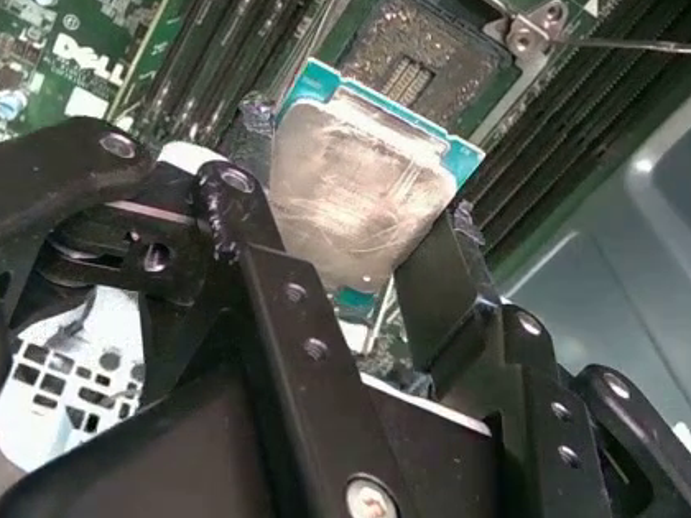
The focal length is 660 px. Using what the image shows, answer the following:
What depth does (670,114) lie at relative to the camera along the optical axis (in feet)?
0.81

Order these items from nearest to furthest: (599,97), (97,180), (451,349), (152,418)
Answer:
(152,418)
(97,180)
(451,349)
(599,97)

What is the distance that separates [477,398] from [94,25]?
0.602ft

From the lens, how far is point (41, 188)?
0.275 feet

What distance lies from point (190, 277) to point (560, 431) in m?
0.06

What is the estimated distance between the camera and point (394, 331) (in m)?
0.31

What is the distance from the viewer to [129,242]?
0.333 feet

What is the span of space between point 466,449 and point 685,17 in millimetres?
196

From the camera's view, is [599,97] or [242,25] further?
[599,97]

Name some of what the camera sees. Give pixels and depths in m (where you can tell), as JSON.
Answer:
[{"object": "cpu", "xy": [366, 191], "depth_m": 0.144}, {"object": "thin metal lever", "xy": [653, 48]}]

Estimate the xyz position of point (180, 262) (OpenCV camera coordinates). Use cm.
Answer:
(-2.7, 0.0, 10.6)

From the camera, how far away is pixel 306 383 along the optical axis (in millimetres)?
73

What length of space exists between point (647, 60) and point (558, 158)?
4.5 cm

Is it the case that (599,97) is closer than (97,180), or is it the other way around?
(97,180)

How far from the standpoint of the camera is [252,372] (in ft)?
0.26

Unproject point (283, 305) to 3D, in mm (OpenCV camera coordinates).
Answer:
(-8, 6, 84)

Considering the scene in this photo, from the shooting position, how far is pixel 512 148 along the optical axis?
247 mm

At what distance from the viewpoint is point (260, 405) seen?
0.242ft
